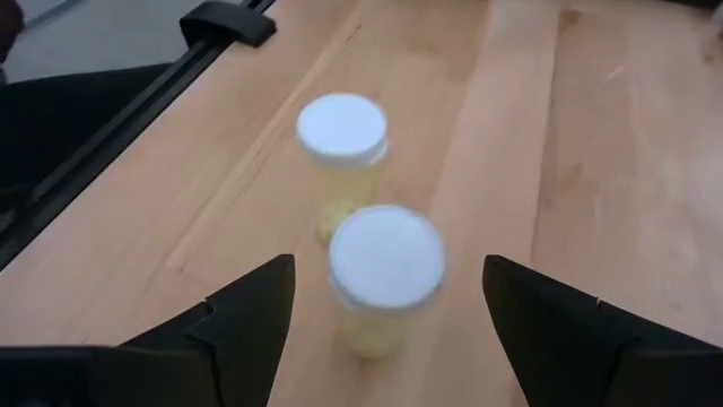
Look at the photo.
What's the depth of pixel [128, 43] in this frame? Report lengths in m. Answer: 1.174 m from the camera.
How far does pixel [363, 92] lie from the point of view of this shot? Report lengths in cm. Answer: That's 21.7 cm.
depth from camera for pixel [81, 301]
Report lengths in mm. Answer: It's about 139 mm away.
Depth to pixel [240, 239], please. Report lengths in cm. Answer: Its depth is about 15.7 cm.
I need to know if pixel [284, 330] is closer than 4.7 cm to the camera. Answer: nope
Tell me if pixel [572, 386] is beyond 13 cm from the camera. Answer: nope
